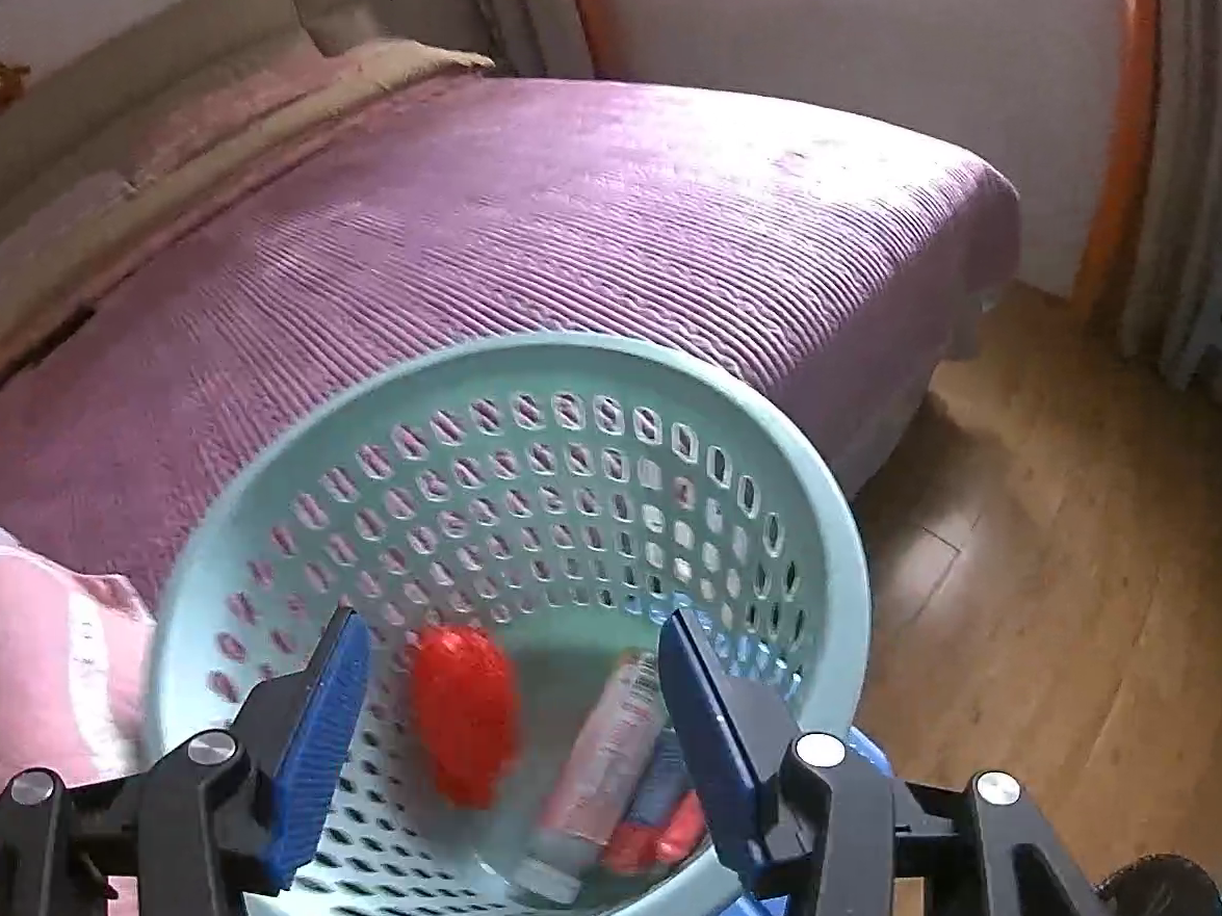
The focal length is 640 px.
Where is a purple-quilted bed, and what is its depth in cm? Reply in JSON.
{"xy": [521, 243], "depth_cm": 73.0}
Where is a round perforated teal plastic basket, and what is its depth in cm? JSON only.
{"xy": [512, 628], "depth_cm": 40.3}
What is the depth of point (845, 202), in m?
0.633
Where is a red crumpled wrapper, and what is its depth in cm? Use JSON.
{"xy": [466, 717], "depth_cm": 33.1}
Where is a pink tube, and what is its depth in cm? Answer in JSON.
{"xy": [601, 763], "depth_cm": 34.6}
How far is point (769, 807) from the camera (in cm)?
7.1
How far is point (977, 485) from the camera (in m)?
0.901
